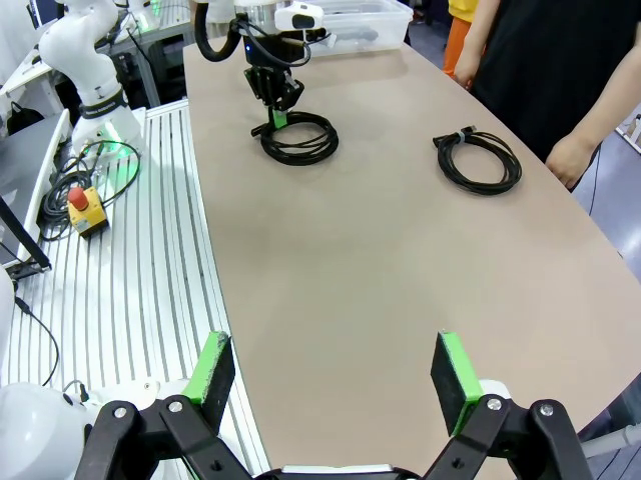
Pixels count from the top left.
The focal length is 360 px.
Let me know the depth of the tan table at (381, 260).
45.4 cm
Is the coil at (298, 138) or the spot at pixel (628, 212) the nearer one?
The coil at (298, 138)
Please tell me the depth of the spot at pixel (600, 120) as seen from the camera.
51.1 cm
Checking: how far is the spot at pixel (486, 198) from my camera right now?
52.2 cm
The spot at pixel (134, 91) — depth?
205.8 cm
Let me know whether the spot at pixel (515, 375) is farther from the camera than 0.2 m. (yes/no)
Yes
